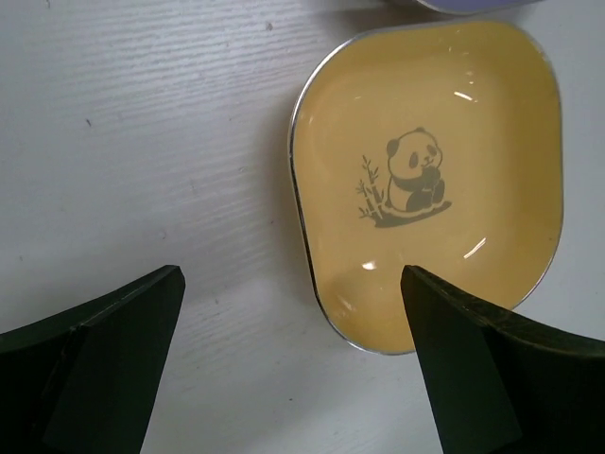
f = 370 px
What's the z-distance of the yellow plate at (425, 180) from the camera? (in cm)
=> 19.5 centimetres
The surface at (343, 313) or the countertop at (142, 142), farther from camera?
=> the surface at (343, 313)
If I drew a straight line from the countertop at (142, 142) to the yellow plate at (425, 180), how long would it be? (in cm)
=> 13.8 centimetres
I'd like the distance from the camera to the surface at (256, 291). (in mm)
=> 177 millimetres
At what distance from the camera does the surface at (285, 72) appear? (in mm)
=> 163 millimetres
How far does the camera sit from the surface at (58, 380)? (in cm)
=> 7.6 centimetres
